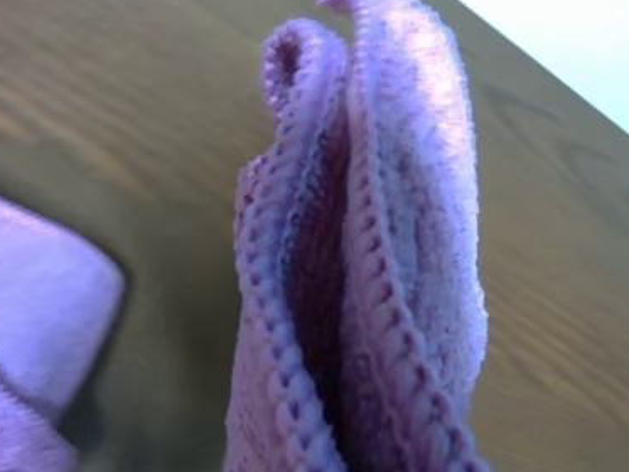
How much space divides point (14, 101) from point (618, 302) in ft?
1.468

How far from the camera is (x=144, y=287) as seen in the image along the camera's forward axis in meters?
0.267

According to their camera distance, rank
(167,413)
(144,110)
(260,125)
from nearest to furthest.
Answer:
(167,413), (144,110), (260,125)

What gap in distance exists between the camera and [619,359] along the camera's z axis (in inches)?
16.09

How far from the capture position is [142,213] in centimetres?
28.2

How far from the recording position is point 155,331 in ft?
0.855

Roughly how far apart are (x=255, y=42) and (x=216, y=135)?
8.5cm

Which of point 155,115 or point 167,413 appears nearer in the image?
point 167,413

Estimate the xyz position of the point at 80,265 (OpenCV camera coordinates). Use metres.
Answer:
(-0.084, 0.011, 0.210)

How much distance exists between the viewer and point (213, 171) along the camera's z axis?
311 mm

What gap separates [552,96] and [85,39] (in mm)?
425

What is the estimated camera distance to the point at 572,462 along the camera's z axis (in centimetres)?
34.1

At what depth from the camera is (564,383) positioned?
1.211 ft

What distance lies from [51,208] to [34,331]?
0.294 ft

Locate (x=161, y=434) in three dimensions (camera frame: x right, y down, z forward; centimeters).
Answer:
(-6.5, 8.5, 24.3)

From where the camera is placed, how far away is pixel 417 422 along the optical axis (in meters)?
0.065

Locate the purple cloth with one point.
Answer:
(366, 277)

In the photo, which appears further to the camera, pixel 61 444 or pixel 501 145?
pixel 501 145
